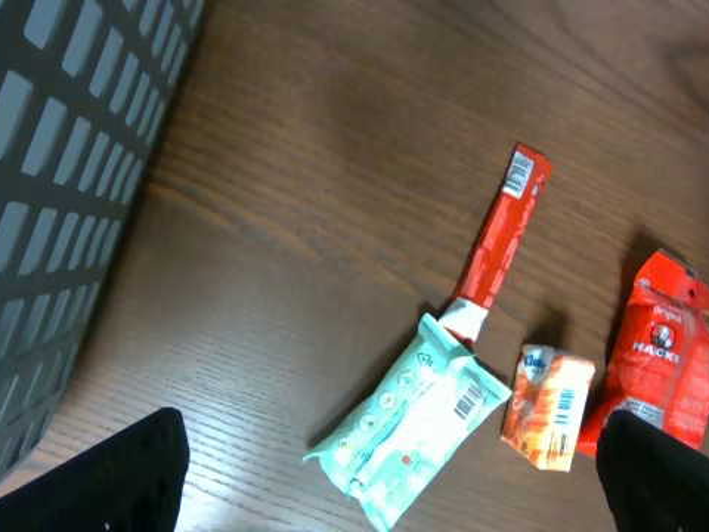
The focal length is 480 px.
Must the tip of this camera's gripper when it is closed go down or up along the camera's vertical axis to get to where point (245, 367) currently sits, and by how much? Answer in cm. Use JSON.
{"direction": "down", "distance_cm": 3.6}

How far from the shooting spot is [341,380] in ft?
1.115

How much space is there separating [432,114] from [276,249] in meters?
0.147

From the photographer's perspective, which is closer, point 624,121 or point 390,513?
point 390,513

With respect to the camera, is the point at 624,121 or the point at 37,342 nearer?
the point at 37,342

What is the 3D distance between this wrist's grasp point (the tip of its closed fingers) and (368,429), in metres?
0.232

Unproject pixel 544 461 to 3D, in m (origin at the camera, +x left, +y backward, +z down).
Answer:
(-0.122, -0.299, 0.126)

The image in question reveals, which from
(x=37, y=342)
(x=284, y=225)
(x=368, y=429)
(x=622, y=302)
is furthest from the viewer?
(x=622, y=302)

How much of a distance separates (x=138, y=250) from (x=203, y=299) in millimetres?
53

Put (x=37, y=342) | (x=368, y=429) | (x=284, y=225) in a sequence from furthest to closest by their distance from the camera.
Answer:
(x=284, y=225) > (x=368, y=429) > (x=37, y=342)

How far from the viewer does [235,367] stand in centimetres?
33.4

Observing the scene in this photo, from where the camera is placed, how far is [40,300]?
210 mm

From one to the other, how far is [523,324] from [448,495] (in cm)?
13.8

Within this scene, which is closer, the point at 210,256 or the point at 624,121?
the point at 210,256

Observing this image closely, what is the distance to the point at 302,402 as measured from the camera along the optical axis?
1.108ft

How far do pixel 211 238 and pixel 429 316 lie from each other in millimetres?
158

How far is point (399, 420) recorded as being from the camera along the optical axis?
0.320 meters

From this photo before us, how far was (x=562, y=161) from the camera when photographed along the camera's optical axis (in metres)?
0.354

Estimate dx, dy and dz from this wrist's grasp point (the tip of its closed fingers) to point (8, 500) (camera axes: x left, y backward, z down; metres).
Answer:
(0.050, 0.031, -0.004)

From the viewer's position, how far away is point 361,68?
341 mm

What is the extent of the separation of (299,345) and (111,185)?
156 millimetres

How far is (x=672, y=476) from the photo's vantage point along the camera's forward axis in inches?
2.67

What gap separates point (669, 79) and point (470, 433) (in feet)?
1.047

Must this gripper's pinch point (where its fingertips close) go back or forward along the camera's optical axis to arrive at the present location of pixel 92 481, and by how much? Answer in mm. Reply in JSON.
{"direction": "back", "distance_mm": 22}

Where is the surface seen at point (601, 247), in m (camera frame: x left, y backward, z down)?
(-0.191, -0.356, -0.014)

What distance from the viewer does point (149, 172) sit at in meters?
0.329

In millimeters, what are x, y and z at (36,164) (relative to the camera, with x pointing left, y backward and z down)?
(106, -167, -34)
